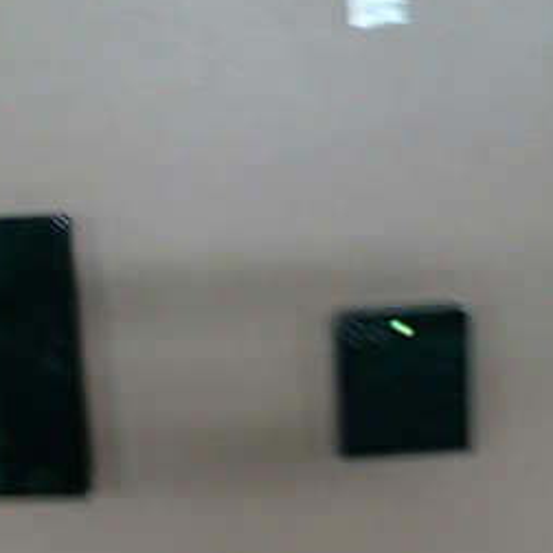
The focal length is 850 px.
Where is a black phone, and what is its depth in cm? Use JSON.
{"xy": [3, 268], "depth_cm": 44.7}
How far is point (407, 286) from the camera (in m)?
0.450
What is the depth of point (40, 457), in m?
0.473
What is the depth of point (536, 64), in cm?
41.9
